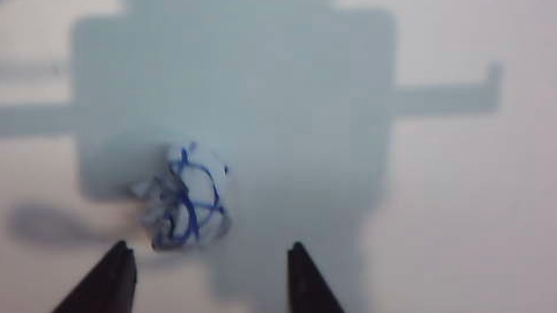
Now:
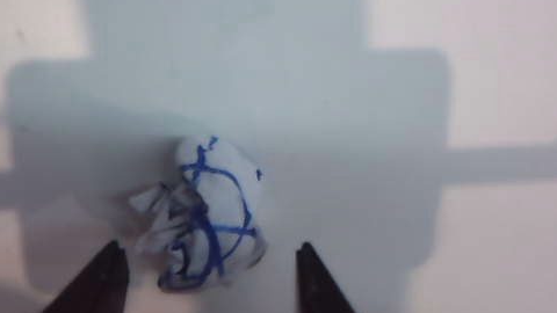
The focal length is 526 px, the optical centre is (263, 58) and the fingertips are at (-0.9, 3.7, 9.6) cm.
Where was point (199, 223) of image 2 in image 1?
[182, 200]
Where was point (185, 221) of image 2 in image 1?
[172, 201]
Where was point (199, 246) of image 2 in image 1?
[182, 215]
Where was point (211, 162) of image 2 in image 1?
[191, 160]
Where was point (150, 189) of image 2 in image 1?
[146, 181]
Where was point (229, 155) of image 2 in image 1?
[204, 156]
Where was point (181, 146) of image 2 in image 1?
[170, 149]
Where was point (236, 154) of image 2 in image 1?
[209, 155]
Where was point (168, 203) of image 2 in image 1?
[160, 190]
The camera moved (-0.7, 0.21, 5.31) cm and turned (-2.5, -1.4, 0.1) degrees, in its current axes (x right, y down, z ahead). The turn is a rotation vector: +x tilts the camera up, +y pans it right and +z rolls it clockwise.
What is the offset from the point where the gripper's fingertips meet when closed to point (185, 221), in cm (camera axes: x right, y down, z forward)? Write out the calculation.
Same point in image 1: (172, 201)
Lens distortion: small
With the camera's turn undone = (172, 201) rotated by (2.5, 1.4, -0.1) degrees = (186, 176)
Parallax in y = 176 - 221 = -45 px
Pixels from centre = 176 - 58 = 118 px
Depth = (focal length × move down - pixels from centre × move ahead) / parallax = (526 × 0.21 - 118 × 5.31) / (-45) = (110.46 - 626.58) / (-45) = -516.12 / (-45) = 11.5 cm
Right of the camera = (x - centre x) × depth / focal length = (185 - 263) × 11.5 / 526 = -1.7 cm
Down from the camera = (y - centre y) × depth / focal length = (221 - 58) × 11.5 / 526 = 3.6 cm
Offset = (right, down, depth) - fingertips = (-1.7, 3.6, 11.5) - (-0.9, 3.7, 9.6) = (-0.8, -0.1, 1.9) cm
Between the fingers? no
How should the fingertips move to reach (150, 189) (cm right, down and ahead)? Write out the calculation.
Same point in image 1: (146, 181)
Lens distortion: small
With the camera's turn undone = (146, 181) rotated by (2.5, 1.4, -0.1) degrees = (161, 157)
Parallax in y = 157 - 189 = -32 px
Pixels from centre = 157 - 58 = 99 px
Depth = (focal length × move down - pixels from centre × move ahead) / parallax = (526 × 0.21 - 99 × 5.31) / (-32) = (110.46 - 525.69) / (-32) = -415.23 / (-32) = 13.0 cm
Right of the camera = (x - centre x) × depth / focal length = (150 - 263) × 13.0 / 526 = -2.8 cm
Down from the camera = (y - centre y) × depth / focal length = (189 - 58) × 13.0 / 526 = 3.2 cm
Offset = (right, down, depth) - fingertips = (-2.8, 3.2, 13.0) - (-0.9, 3.7, 9.6) = (-1.9, -0.5, 3.4) cm
Between the fingers? no
